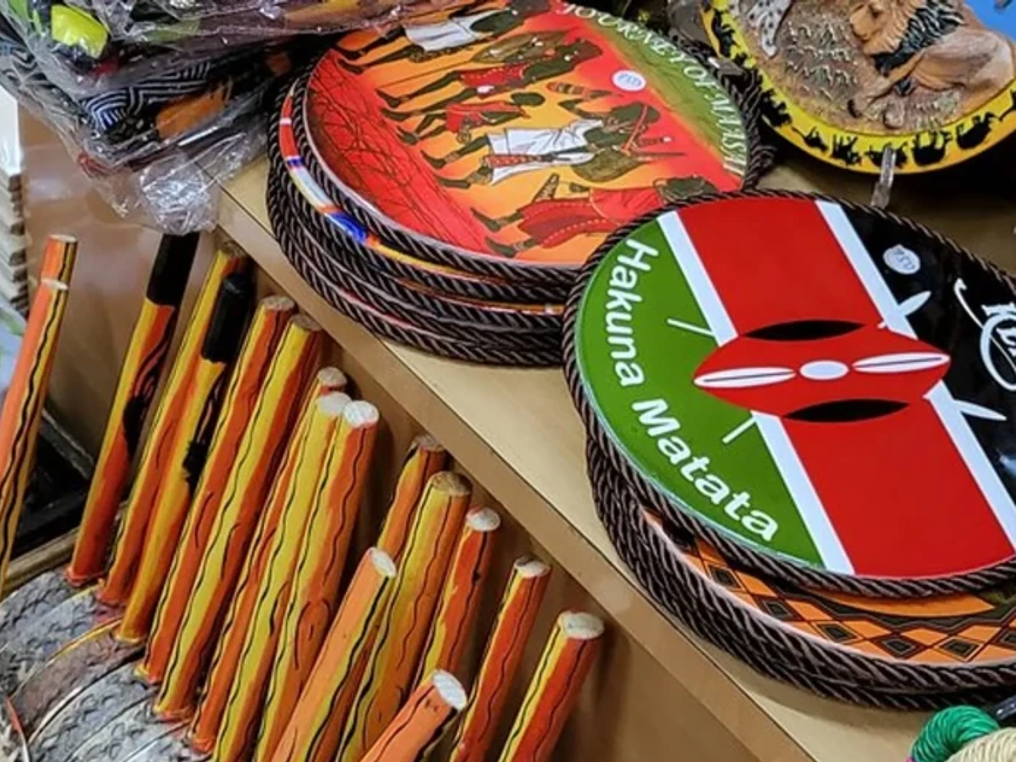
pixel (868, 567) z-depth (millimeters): 716
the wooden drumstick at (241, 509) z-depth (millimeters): 924
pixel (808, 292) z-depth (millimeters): 783
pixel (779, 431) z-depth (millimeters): 747
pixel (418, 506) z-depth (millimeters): 844
